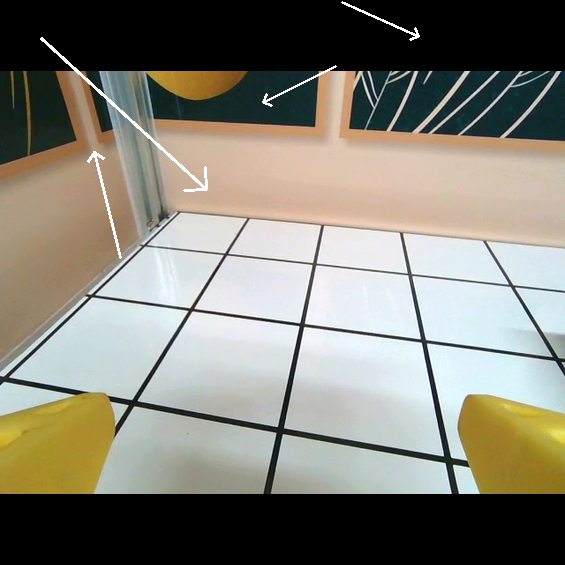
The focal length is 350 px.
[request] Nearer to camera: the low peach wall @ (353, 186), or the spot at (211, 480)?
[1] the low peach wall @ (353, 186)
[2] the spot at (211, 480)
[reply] [2]
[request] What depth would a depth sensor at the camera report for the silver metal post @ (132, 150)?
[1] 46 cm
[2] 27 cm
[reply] [1]
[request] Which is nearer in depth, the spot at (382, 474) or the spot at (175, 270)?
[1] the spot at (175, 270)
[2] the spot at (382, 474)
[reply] [2]
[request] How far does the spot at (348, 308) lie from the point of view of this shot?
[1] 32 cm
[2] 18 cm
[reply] [1]
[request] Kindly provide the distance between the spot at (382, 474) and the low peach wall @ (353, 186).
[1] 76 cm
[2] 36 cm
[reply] [2]
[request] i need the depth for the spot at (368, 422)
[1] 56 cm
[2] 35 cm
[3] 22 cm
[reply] [3]
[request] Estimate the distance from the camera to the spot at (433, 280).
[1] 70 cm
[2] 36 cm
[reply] [2]
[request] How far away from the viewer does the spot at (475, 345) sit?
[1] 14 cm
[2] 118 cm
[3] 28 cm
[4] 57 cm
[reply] [3]
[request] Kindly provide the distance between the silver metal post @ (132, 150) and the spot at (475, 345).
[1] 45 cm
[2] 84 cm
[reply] [1]
